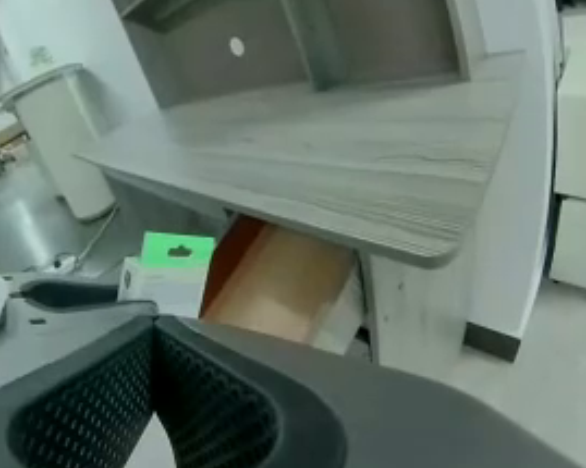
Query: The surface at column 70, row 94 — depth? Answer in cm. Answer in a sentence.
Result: The range from the camera to the surface at column 70, row 94 is 116.2 centimeters.
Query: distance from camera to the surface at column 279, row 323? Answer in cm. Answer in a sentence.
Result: From the look of it, the surface at column 279, row 323 is 39.3 centimeters from the camera.
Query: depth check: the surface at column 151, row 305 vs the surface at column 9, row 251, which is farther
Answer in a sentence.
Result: Between the surface at column 151, row 305 and the surface at column 9, row 251, the more distant from the lens is the surface at column 9, row 251.
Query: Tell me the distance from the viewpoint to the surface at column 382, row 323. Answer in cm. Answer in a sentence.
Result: The distance between the lens and the surface at column 382, row 323 is 37.4 centimeters.
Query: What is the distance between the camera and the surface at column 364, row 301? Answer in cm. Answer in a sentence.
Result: Relative to the camera, the surface at column 364, row 301 sits at a depth of 35.3 centimeters.
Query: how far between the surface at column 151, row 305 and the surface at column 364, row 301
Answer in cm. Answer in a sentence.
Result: The distance from the surface at column 151, row 305 to the surface at column 364, row 301 is 21.4 centimeters.
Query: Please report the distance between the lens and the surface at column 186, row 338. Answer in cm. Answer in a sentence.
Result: The estimated depth of the surface at column 186, row 338 from the camera is 9.6 centimeters.
